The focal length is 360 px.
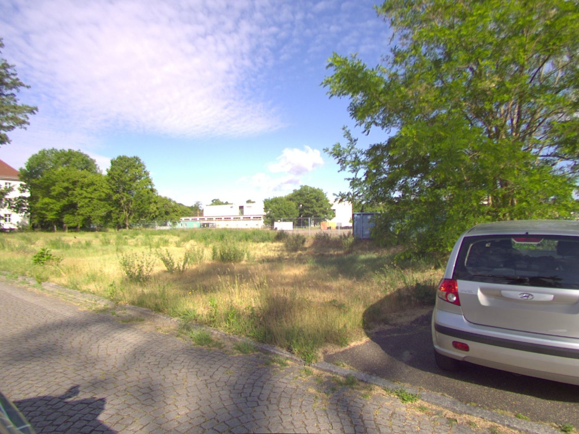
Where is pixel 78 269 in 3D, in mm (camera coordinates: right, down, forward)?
(-5999, 1451, 10110)

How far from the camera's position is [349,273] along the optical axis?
9256mm

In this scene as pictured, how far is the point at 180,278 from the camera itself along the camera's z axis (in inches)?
408

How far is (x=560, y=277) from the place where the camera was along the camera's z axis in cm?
308

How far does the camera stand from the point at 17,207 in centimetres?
7237

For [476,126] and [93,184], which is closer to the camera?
[476,126]

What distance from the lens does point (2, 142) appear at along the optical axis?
46879 millimetres

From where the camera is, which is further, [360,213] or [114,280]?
[360,213]

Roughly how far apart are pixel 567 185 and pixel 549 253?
399 cm

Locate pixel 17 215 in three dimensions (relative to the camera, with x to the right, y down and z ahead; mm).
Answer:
(-54653, -211, 71304)

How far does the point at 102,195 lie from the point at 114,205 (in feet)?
30.0

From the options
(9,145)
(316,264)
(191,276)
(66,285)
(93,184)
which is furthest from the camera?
(93,184)

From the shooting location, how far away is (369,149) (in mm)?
11795

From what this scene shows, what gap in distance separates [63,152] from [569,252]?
92.6m

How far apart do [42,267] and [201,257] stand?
16.1 ft

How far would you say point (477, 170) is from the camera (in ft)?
22.4

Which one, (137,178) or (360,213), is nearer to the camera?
(360,213)

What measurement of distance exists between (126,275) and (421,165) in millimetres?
8737

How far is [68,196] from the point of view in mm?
63919

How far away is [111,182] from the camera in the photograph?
50.1 metres

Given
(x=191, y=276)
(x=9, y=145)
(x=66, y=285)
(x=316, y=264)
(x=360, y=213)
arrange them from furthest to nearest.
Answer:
(x=9, y=145) > (x=360, y=213) > (x=316, y=264) > (x=191, y=276) > (x=66, y=285)

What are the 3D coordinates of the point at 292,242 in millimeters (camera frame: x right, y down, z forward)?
(147, 1377, 20031)

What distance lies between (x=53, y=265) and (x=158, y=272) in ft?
9.85
